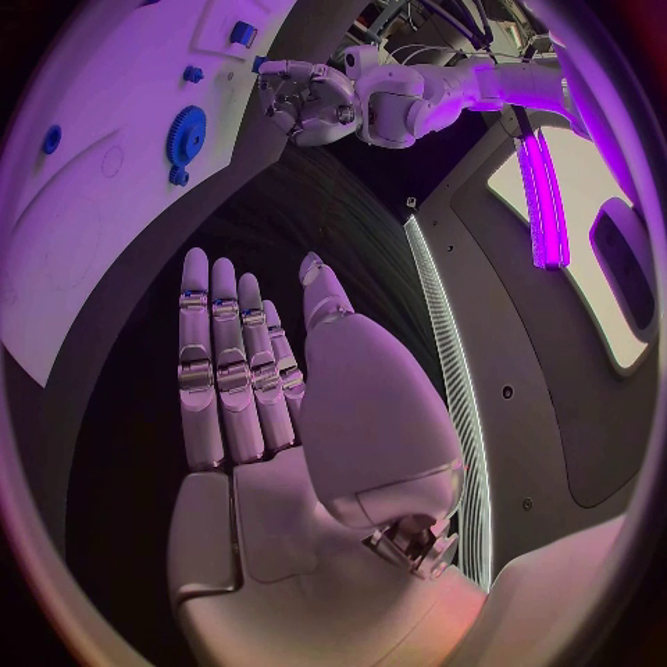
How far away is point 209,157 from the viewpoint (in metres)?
0.195

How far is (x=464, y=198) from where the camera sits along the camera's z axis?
1.704 metres

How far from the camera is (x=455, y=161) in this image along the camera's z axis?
1.918 metres

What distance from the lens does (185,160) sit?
0.484ft

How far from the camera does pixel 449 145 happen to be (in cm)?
177.2

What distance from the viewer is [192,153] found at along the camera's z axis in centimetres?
15.1

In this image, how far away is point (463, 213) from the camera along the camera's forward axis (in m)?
1.683

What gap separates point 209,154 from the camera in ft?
0.625

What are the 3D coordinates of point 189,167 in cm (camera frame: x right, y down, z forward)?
(-17.9, -17.2, 16.6)
